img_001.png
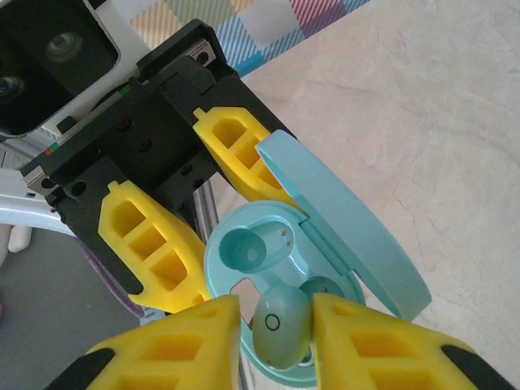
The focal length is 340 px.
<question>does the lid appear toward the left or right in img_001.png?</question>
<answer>Right</answer>
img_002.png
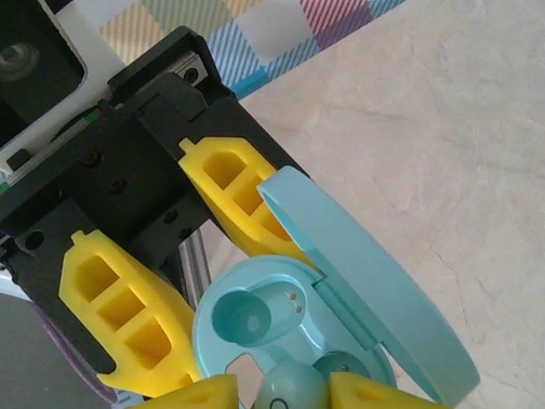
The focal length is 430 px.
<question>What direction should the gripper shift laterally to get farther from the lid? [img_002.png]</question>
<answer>Left</answer>
